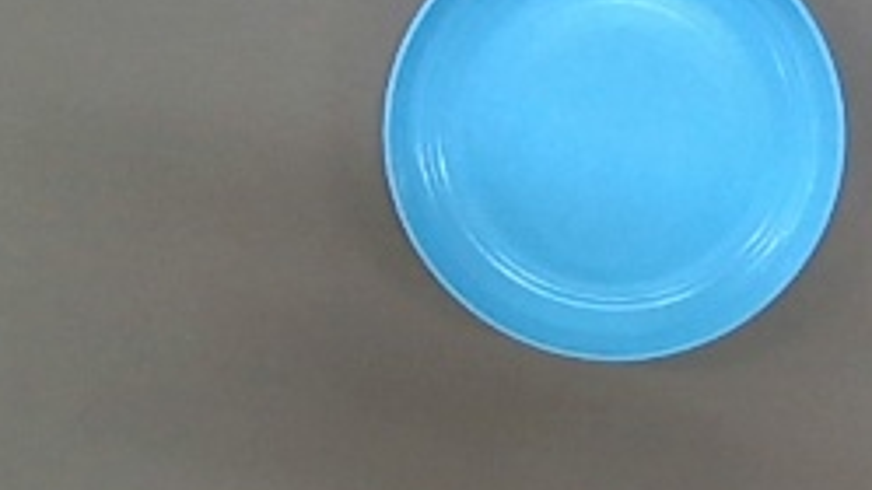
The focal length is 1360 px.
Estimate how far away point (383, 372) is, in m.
0.633
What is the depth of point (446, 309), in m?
0.626
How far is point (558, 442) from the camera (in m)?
0.641
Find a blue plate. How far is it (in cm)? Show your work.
Position in the image: (618, 120)
Edges: (386, 134), (842, 134)
Size in pixels = 842 - 386 = 456 px
Actual size ~ 19.5 cm
Distance from the camera = focal length * actual size / size in pixels = 1360 * 19.5 / 456 = 58.2 cm
